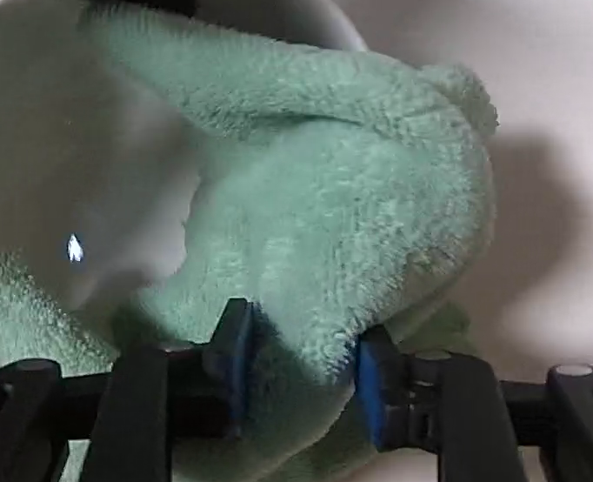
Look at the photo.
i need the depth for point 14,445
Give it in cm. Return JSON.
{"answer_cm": 7.1}
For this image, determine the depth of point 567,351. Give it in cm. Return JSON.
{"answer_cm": 24.0}
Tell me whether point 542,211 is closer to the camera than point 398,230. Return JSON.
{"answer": false}
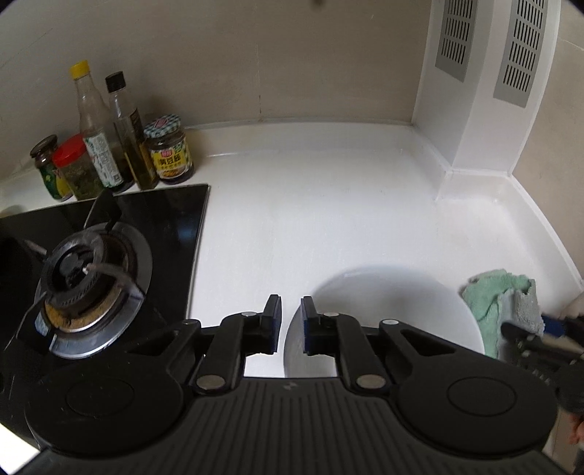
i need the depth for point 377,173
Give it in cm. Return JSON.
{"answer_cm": 43.1}
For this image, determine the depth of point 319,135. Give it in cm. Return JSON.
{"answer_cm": 46.6}
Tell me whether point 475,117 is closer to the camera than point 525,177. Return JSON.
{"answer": true}
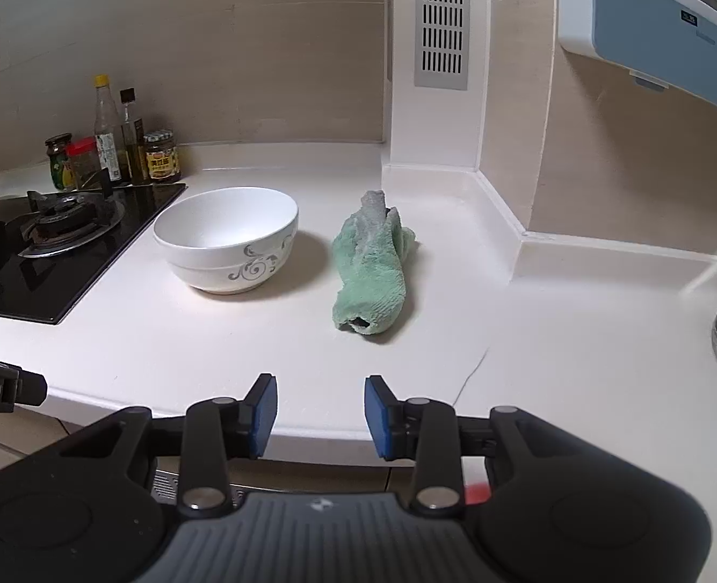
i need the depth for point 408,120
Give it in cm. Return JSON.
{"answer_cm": 60.6}
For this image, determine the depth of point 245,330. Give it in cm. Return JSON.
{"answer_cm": 37.7}
